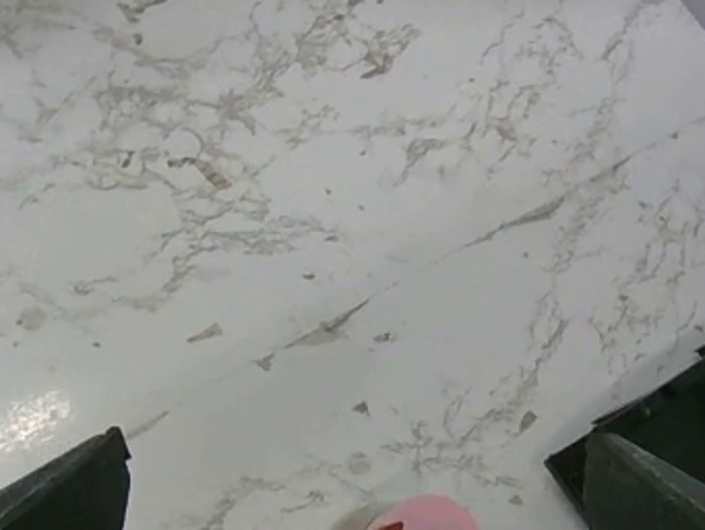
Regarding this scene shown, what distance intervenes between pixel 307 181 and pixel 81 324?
0.161 metres

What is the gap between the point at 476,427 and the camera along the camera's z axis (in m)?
0.463

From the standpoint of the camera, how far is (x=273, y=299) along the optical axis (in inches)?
18.56

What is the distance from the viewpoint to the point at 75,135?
48.9 cm

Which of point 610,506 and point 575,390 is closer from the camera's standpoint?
point 610,506

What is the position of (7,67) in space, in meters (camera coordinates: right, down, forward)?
(-0.207, -0.117, 0.499)

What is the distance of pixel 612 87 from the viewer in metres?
0.594

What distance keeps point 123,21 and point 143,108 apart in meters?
0.065

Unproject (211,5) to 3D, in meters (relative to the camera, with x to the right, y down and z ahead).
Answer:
(-0.092, -0.169, 0.550)

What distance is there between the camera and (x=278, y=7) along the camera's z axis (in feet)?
1.838

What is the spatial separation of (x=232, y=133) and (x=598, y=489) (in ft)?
1.342

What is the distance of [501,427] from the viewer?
0.467 m

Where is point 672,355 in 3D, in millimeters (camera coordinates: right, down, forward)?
(206, 58, 512)

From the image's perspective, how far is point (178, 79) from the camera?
1.708 feet

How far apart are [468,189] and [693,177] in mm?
173

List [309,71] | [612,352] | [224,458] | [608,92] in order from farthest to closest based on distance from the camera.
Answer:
[608,92], [309,71], [612,352], [224,458]

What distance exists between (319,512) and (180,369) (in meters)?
0.109

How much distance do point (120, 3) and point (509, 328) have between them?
322 millimetres

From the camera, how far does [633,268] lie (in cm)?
53.3

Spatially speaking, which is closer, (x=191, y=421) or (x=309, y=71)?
(x=191, y=421)

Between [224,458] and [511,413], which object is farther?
[511,413]

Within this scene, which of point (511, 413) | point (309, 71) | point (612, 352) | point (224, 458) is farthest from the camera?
point (309, 71)

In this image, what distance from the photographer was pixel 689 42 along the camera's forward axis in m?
0.631
